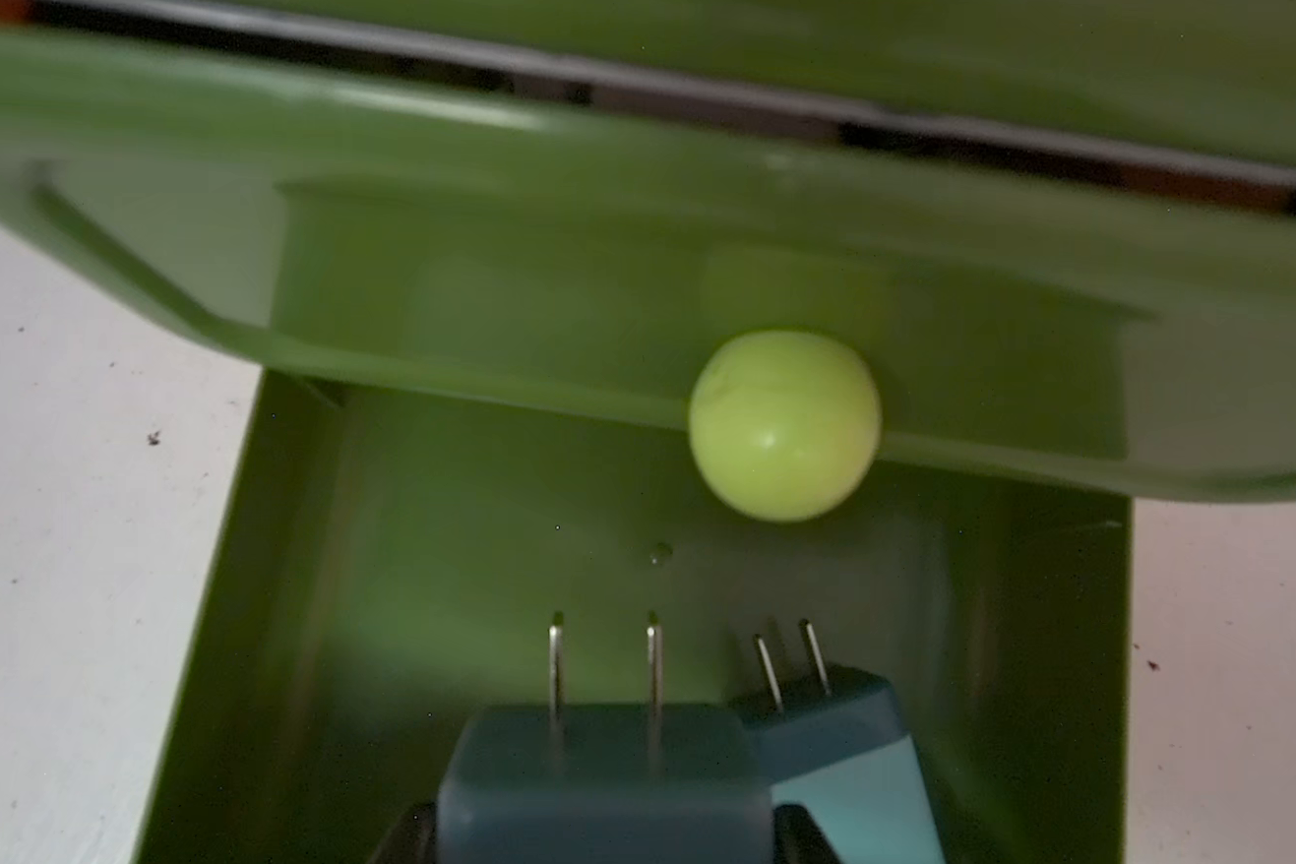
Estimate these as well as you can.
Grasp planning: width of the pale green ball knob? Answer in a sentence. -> That'd be about 2 cm.
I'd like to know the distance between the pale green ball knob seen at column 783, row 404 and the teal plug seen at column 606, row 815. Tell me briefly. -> Looks like 5 cm.
